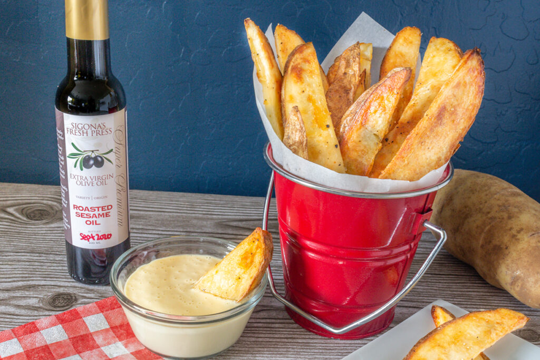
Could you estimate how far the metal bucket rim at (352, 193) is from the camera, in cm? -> 48.4 cm
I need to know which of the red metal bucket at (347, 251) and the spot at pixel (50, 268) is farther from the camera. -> The spot at pixel (50, 268)
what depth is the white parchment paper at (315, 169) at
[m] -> 0.493 m
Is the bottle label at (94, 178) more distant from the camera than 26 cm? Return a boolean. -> True
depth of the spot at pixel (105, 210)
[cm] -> 55.2 cm
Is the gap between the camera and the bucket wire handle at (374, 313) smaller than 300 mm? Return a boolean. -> False
